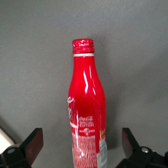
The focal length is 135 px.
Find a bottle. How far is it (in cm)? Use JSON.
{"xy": [87, 105], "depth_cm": 15.2}
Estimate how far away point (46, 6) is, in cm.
17.9
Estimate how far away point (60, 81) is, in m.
0.20
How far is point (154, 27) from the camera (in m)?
0.18
